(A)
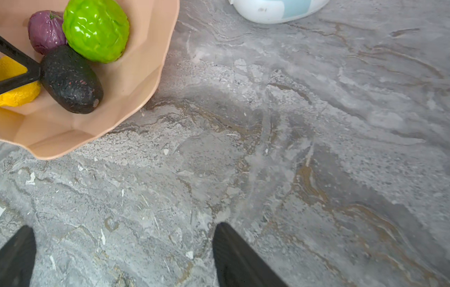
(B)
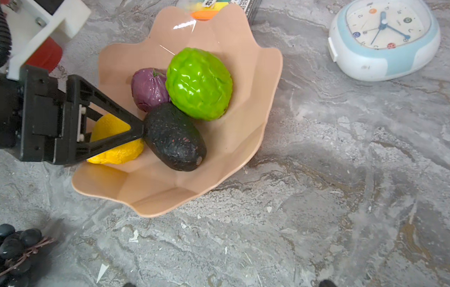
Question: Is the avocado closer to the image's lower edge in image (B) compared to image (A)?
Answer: Yes.

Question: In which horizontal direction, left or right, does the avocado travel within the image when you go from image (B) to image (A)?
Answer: Left.

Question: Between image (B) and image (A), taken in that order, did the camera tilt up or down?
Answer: Down.

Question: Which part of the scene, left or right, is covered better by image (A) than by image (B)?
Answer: Right.

